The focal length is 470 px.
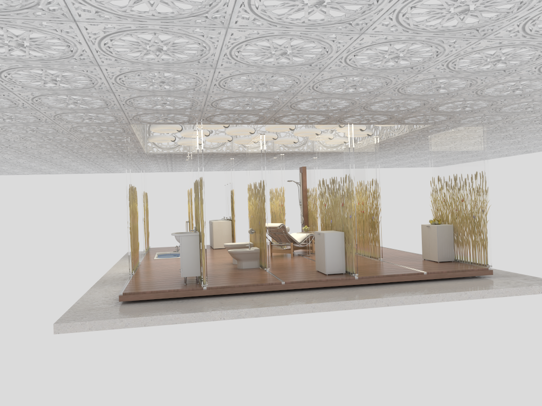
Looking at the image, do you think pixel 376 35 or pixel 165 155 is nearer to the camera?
pixel 376 35

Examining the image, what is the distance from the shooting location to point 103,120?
26.7ft

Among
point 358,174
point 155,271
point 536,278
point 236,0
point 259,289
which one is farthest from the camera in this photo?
point 358,174

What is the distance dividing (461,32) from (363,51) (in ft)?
3.07

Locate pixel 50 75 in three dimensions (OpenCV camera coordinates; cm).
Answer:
(-249, -144, 530)

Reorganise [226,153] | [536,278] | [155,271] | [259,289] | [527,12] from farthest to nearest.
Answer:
[226,153], [155,271], [536,278], [259,289], [527,12]

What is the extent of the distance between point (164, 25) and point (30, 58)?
168cm

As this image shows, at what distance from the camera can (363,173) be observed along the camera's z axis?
10387 millimetres

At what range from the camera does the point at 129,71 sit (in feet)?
17.1

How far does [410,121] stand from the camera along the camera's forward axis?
9.30 m

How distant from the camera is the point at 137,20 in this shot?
12.5ft

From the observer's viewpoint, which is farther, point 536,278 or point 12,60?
point 536,278

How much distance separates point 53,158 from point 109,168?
385 centimetres

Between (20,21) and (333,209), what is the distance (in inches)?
239

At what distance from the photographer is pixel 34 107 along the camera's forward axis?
22.6ft

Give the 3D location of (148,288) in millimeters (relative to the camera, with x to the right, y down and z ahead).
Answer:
(-1910, 1341, 7317)

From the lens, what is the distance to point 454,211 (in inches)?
362

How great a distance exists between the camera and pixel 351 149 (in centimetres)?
791

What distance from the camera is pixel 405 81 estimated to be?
19.9 ft

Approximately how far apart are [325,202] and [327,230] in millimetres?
542

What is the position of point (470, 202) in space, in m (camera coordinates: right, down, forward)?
(3.70, 0.00, 8.72)

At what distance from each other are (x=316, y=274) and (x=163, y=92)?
4022mm

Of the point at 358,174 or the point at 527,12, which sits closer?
the point at 527,12
